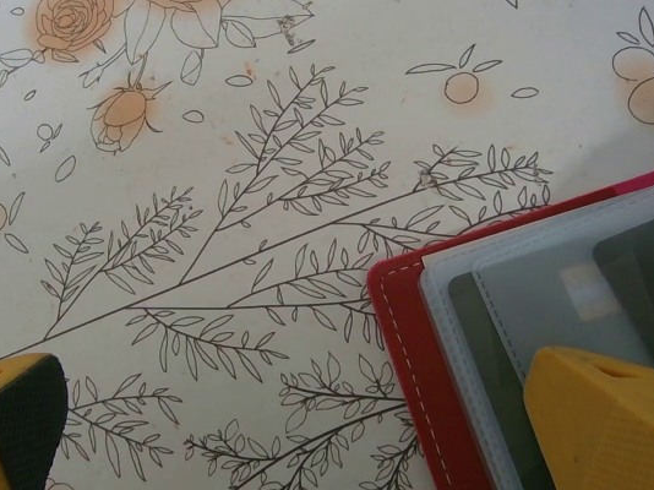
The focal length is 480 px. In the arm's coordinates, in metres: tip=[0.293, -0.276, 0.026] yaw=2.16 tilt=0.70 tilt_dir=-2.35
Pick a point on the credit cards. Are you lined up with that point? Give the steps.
Credit cards: at (621, 283)
Going straight down, the gripper lands at: (310, 365)
Gap right in the picture: about 0.065 m
Gap up in the picture: about 0.017 m
Picture right, in the arm's axes = (cos(yaw), sin(yaw)) = (cos(2.16), sin(2.16)) = (-0.556, 0.831)
Picture up, in the arm's axes = (-sin(yaw), cos(yaw)) = (-0.831, -0.556)
Move = gap right * picture right + gap up * picture up = 0.065 * (-0.556, 0.831) + 0.017 * (-0.831, -0.556) = (-0.050, 0.045) m
Target = tip + move = (0.293, -0.276) + (-0.050, 0.045) = (0.243, -0.231) m
Distance to move = sqrt((-0.050)^2 + 0.045^2) = 0.067 m
Lined up (within 0.02 m)? 0.067 >= 0.02, so no
